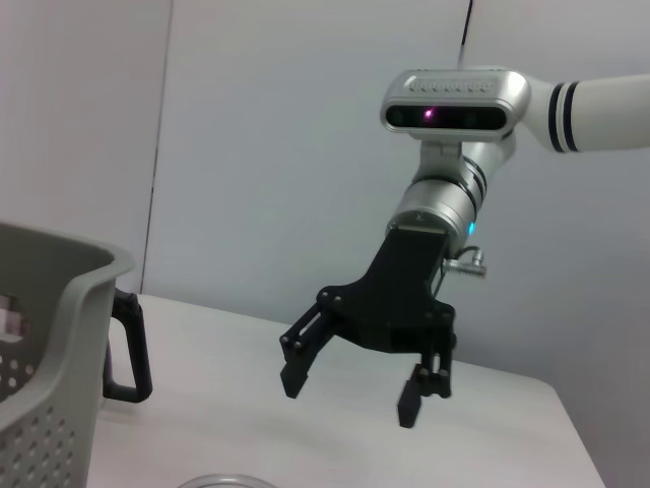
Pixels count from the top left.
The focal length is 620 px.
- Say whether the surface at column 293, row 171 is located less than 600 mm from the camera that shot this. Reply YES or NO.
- NO
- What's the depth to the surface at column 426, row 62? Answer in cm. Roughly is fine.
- 84 cm
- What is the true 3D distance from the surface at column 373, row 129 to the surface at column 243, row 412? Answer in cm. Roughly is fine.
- 44 cm
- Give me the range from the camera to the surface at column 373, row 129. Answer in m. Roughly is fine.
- 0.86 m
